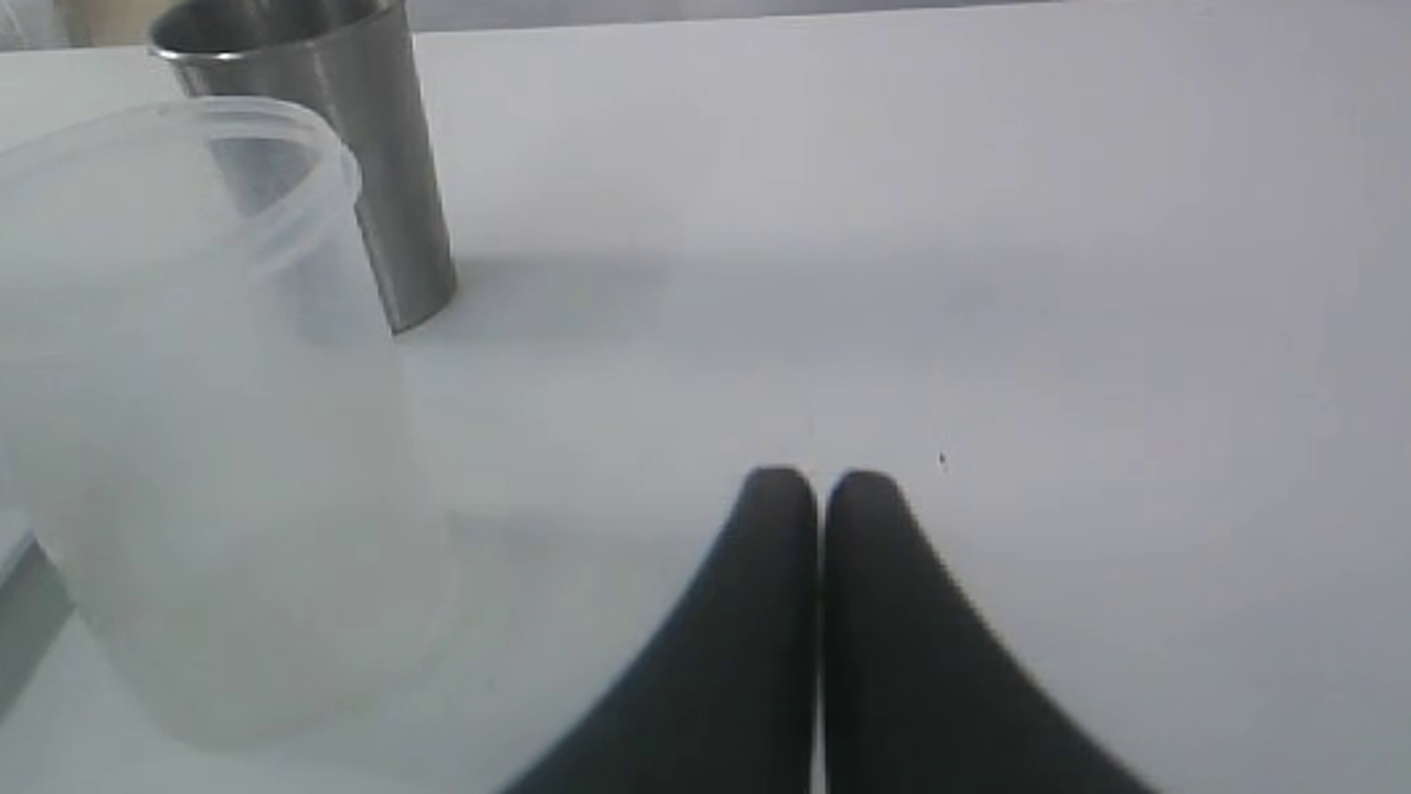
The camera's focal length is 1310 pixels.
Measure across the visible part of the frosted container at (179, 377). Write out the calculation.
True span ~ 14.9 cm
Edges: (116, 115), (265, 736)
Span in pixels = sqrt((265 - 116)**2 + (736 - 115)**2) = 639 px
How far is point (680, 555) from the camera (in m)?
0.36
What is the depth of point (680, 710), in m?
0.08
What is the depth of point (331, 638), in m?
0.30
